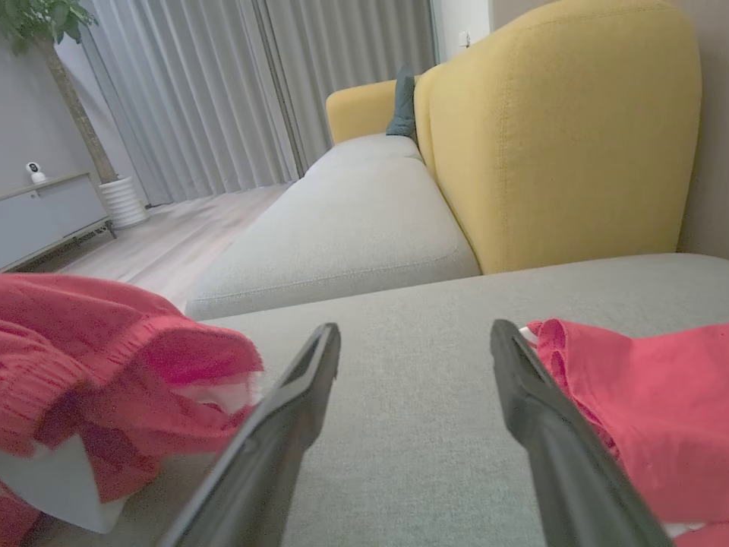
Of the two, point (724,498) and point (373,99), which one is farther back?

point (373,99)

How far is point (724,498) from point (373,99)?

112.7 inches

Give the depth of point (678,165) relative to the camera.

19.5 inches

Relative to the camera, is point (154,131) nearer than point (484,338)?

no

